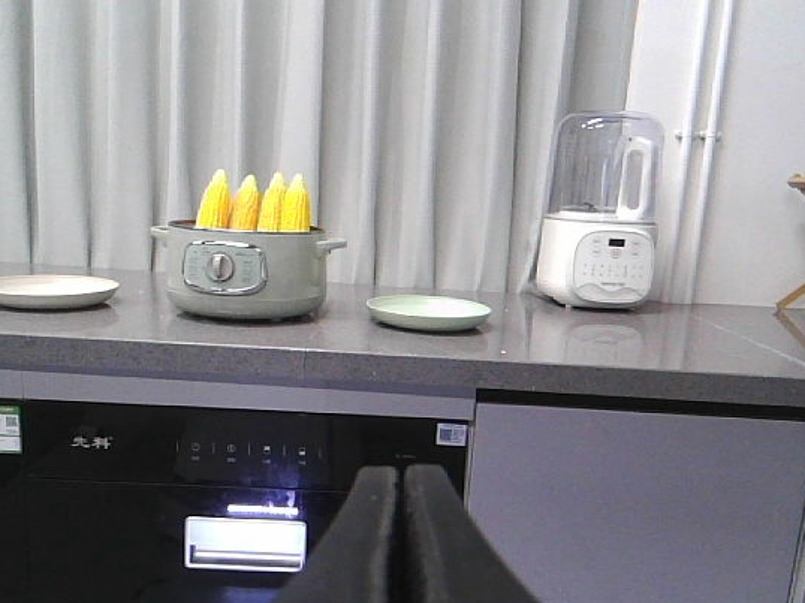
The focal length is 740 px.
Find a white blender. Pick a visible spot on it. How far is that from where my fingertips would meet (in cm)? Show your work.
Where the fingertips would meet: pixel (405, 520), depth ≈ 12.0 cm
White blender: pixel (599, 231), depth ≈ 135.2 cm
Ahead = object depth − fingertip depth = 135.2 − 12.0 = 123.2 cm
Right of the fingertips ≈ 35.4 cm
Down from the fingertips ≈ -22.0 cm
Distance = √(ahead² + right² + down²) = √(123.2² + 35.4² + (-22.0)²) = 130.1 cm
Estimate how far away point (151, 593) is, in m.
1.037
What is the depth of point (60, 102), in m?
1.503
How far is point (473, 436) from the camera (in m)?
0.994
